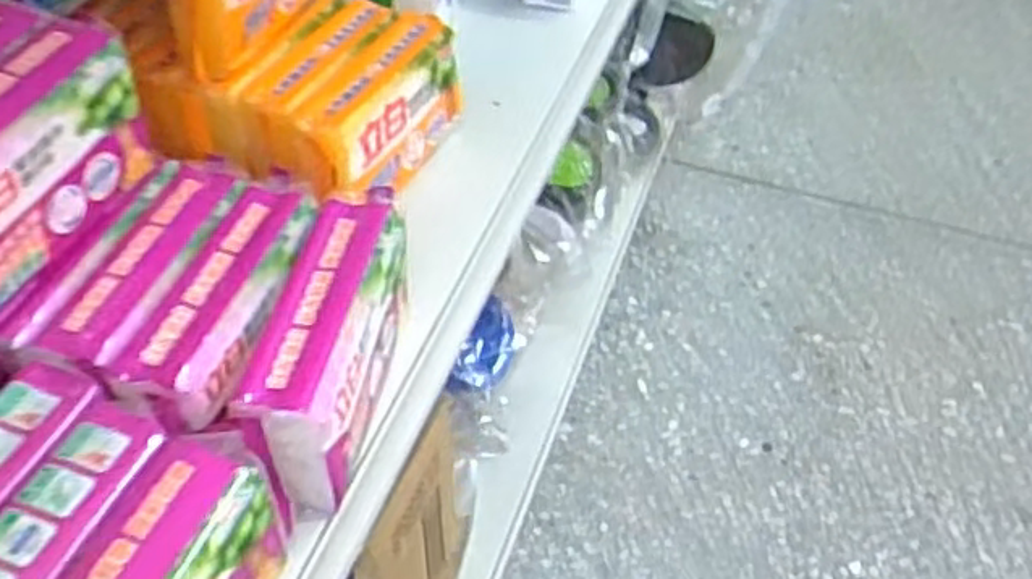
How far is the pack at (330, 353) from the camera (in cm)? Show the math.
Endpoints: (389, 192), (285, 490)
True span ≈ 13.0 cm
Apparent span = √((389 − 285)² + (490 − 192)²) = 316 px
Focal length ≈ 970 px
Depth = focal length × true span ÷ apparent span = 970 × 13.0 ÷ 316 = 39.9 cm
